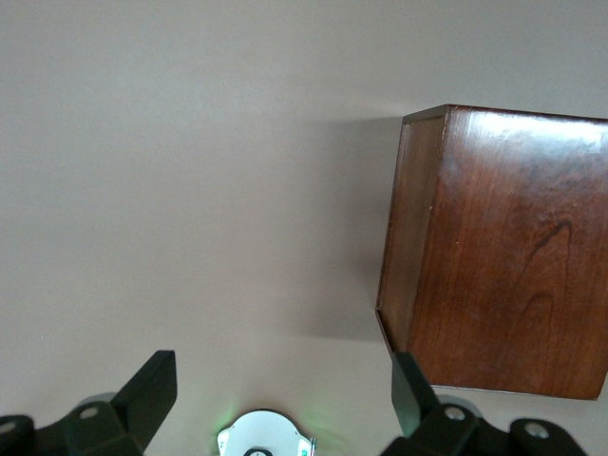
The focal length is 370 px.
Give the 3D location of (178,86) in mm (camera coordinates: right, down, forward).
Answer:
(-208, -234, 591)

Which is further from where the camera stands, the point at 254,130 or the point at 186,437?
the point at 186,437

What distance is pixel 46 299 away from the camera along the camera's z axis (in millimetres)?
684

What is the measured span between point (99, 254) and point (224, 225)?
23.8 centimetres

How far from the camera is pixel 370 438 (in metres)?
0.741

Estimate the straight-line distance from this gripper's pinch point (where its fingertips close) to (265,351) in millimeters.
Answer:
564

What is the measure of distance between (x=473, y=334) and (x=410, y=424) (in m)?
0.376

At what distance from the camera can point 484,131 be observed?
15.50 inches

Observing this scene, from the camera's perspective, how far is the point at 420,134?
1.613ft

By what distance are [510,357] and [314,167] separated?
1.287 ft

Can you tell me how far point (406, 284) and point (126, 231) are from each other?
0.484 meters

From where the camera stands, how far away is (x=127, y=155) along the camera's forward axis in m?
0.618

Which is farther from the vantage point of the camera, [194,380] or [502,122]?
[194,380]

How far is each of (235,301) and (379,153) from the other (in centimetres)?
36.7

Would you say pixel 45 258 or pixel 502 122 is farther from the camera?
pixel 45 258

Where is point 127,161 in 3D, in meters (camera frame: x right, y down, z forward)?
(-0.304, -0.120, 0.621)

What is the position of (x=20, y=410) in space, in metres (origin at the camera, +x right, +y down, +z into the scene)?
(-0.581, 0.363, 0.742)

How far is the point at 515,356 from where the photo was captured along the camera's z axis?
1.499 feet

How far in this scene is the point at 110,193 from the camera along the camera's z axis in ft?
2.080

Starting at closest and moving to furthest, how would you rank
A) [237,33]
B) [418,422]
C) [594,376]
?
[418,422] → [594,376] → [237,33]

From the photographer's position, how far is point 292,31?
56.8 centimetres

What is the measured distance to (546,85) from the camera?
577 millimetres

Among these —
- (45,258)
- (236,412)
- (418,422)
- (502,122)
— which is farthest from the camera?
(236,412)

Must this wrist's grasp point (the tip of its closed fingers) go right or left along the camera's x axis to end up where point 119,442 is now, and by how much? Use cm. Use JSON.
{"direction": "left", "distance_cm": 3.9}

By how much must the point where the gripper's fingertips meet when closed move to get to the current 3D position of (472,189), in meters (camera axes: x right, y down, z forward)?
(0.195, -0.110, 0.246)

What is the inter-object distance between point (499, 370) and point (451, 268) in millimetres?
155

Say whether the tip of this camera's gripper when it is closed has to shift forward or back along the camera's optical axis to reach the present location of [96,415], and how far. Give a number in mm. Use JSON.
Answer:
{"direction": "back", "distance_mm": 57}
